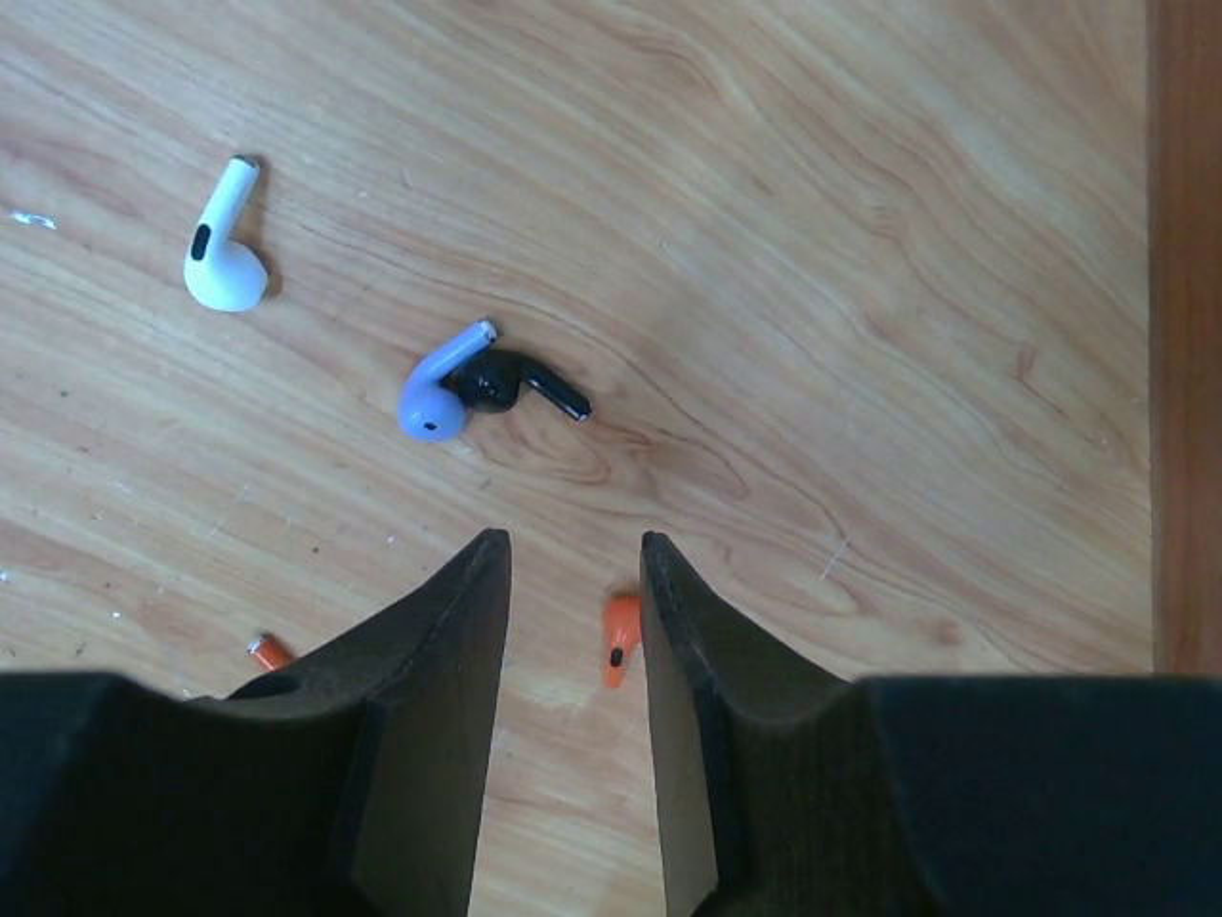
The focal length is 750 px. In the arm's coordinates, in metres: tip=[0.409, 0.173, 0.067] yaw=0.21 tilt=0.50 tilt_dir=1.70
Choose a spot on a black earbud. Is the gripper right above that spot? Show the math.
Black earbud: at (485, 383)
Going straight down, the gripper lands at: (571, 463)
Gap right in the picture ≈ -0.020 m
Gap up in the picture ≈ 0.025 m
Picture right, in the arm's axes = (cos(yaw), sin(yaw)) = (cos(0.21), sin(0.21)) = (0.978, 0.208)
Picture up, in the arm's axes = (-sin(yaw), cos(yaw)) = (-0.208, 0.978)
Move = gap right · picture right + gap up · picture up = -0.020 · (0.978, 0.208) + 0.025 · (-0.208, 0.978) = (-0.025, 0.020) m
Target = tip + move = (0.409, 0.173) + (-0.025, 0.020) = (0.384, 0.193) m
Length of the move = √((-0.025)² + 0.020²) = 0.032 m
Lined up (within 0.02 m)? 0.032 ≥ 0.02, so no
